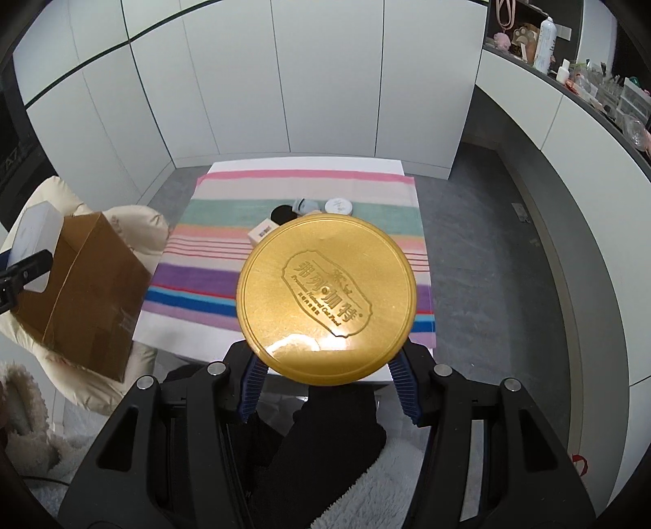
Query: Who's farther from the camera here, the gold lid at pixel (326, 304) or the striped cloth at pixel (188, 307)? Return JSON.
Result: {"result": "striped cloth"}
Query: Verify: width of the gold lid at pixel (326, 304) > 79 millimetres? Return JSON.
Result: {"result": false}
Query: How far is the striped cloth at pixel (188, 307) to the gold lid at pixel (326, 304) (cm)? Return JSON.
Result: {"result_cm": 42.2}
